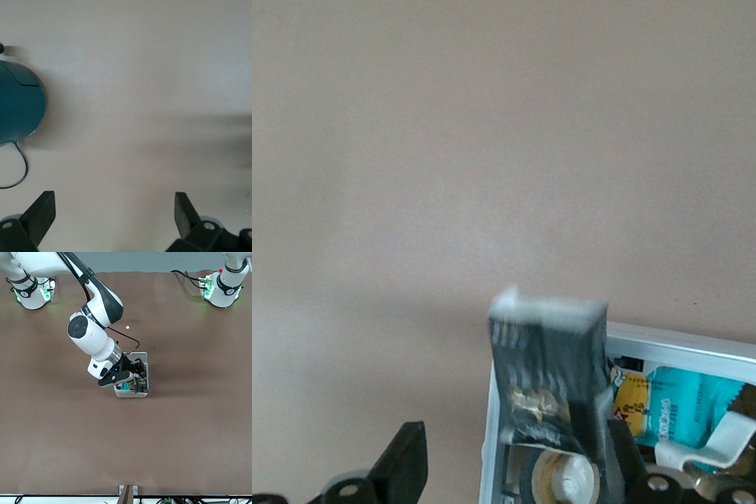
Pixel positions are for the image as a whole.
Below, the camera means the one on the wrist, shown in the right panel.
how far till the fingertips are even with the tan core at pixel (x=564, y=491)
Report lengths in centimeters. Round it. 6cm
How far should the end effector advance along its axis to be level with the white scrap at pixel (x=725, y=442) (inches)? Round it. 1in
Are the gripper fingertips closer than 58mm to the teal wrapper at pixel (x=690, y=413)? No
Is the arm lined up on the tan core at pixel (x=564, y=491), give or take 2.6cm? No
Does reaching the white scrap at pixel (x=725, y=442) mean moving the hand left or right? Right
